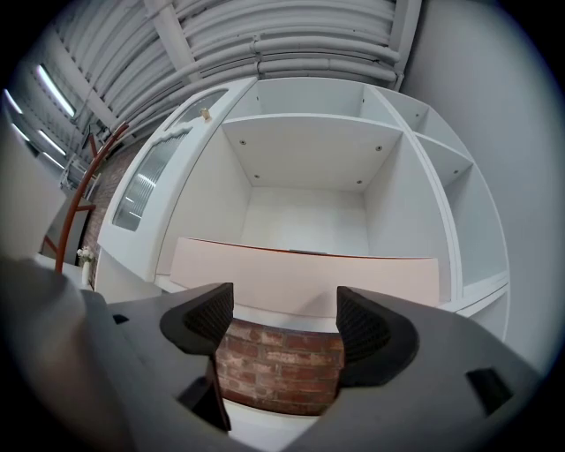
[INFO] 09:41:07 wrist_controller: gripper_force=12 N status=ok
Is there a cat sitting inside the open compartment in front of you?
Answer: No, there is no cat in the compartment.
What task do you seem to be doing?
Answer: It looks like I'm opening or closing the flap at the front of a compartment.
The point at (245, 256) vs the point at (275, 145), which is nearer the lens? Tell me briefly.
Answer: Looks like the point at (245, 256).
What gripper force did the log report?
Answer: The log reported a gripper force of 12 N.
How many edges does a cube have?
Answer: A cube has twelve edges.
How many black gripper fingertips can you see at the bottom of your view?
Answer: There are two black fingertips in view.
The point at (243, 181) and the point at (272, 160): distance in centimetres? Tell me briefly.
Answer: I'd say 11.4 centimetres.
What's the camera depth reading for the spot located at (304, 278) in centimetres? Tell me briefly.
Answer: Around 11.5 centimetres.
